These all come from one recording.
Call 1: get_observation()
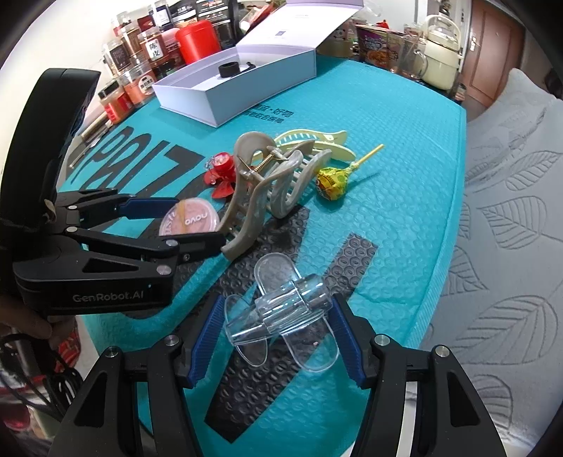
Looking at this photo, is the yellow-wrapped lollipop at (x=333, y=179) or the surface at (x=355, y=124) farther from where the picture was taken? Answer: the surface at (x=355, y=124)
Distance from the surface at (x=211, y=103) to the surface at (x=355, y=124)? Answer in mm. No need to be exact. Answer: 178 millimeters
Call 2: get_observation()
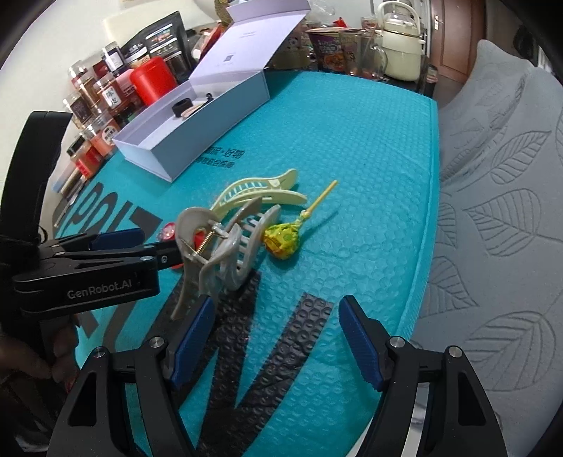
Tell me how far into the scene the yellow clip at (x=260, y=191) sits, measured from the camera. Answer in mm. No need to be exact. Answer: 184 millimeters
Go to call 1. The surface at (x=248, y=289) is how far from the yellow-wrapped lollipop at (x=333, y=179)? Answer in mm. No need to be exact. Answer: 103 millimeters
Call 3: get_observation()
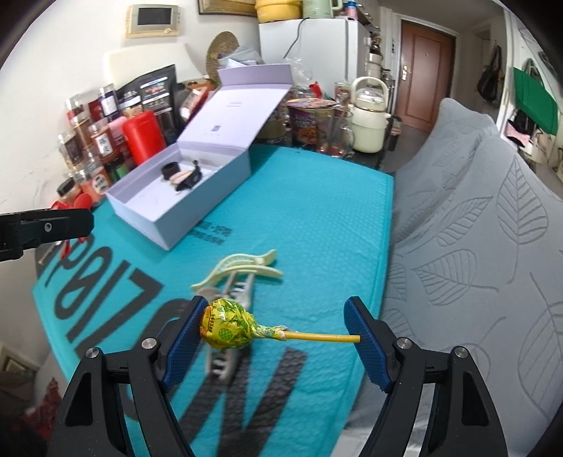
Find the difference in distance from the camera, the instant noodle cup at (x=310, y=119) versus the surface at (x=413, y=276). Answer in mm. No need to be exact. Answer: 145 millimeters
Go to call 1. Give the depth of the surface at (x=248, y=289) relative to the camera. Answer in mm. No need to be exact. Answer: 148 millimeters
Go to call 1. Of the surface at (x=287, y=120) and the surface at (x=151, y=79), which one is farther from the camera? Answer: the surface at (x=151, y=79)
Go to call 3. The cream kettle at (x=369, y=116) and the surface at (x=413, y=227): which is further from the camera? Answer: the surface at (x=413, y=227)
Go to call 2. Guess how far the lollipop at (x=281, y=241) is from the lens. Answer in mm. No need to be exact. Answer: 156 millimeters
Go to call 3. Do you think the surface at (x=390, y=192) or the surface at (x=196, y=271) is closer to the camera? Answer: the surface at (x=196, y=271)
